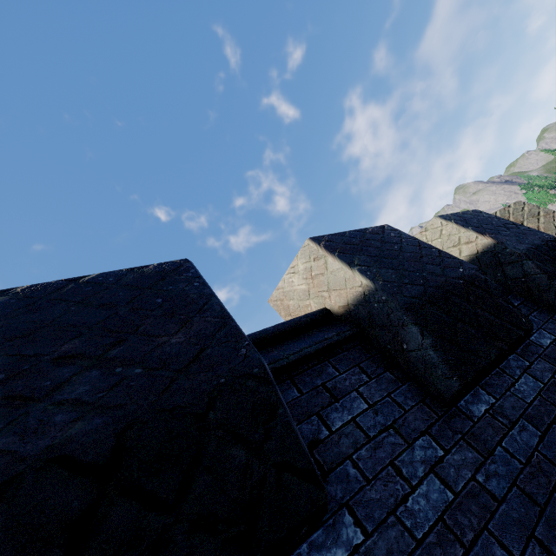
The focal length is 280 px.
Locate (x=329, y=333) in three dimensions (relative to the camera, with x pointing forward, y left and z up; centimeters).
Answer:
(238, -44, -47)

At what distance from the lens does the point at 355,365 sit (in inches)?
86.6

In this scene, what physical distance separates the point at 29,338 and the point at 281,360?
56.8 inches

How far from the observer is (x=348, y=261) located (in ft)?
8.32

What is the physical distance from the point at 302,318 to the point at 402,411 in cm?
108

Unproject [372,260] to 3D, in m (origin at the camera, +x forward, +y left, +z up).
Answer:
(2.62, -0.89, 0.17)

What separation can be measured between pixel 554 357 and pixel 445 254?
134 centimetres

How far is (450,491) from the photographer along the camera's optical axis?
1.54m

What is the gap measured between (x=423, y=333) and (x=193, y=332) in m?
1.59

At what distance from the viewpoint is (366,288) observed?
2332 millimetres

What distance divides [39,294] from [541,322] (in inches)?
180

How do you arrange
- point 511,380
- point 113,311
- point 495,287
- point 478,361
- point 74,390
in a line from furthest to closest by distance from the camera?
point 495,287 → point 511,380 → point 478,361 → point 113,311 → point 74,390

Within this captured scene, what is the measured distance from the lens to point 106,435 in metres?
1.07

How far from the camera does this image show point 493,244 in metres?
3.63

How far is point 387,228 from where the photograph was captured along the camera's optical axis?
339 cm

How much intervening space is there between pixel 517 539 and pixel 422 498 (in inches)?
17.9

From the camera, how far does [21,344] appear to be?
1341 millimetres

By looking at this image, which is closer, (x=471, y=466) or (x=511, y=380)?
(x=471, y=466)

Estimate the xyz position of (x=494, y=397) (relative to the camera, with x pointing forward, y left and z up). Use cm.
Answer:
(212, -165, -91)

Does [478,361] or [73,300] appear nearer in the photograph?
[73,300]

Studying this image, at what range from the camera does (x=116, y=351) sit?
1.38 meters

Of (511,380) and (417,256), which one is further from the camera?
(417,256)

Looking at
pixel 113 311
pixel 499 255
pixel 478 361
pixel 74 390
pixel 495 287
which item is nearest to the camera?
pixel 74 390
